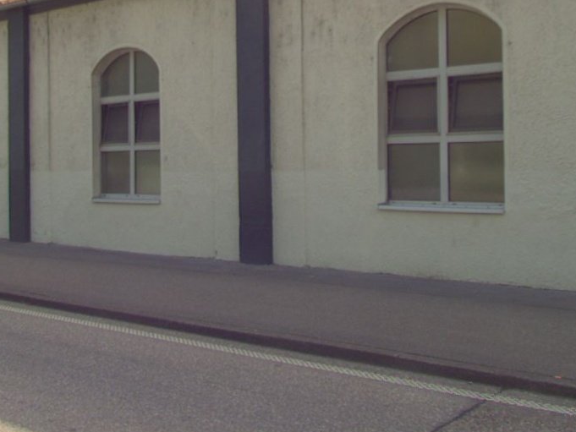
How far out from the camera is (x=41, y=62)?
1310 centimetres

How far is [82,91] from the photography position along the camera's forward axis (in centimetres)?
1257

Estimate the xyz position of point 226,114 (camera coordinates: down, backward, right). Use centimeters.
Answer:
(-129, -1091, -81)

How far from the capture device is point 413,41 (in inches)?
379

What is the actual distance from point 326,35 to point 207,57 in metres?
1.88

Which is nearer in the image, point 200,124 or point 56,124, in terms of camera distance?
point 200,124

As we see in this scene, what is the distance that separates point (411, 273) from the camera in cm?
953

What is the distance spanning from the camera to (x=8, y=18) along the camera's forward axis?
1330cm

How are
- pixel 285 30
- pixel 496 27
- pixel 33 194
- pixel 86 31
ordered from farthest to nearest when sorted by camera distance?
pixel 33 194 > pixel 86 31 > pixel 285 30 > pixel 496 27

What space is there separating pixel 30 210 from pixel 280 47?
544 cm

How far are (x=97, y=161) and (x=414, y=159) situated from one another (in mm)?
5208

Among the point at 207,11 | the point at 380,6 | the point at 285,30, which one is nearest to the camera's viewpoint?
the point at 380,6

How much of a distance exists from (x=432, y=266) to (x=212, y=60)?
3931mm

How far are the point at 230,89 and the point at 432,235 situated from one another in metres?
3.25

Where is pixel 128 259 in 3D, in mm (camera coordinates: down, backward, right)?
(542, -10837, -2069)

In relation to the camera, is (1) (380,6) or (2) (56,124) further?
(2) (56,124)

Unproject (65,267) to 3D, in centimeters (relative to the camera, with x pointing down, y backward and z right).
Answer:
(61, -1020, -273)

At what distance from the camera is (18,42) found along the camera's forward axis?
43.7 ft

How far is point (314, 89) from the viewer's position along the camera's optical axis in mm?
10163

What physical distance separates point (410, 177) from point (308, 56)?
6.13ft

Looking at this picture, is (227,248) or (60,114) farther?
(60,114)

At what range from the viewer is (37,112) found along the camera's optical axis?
520 inches

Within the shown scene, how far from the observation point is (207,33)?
11.1 meters
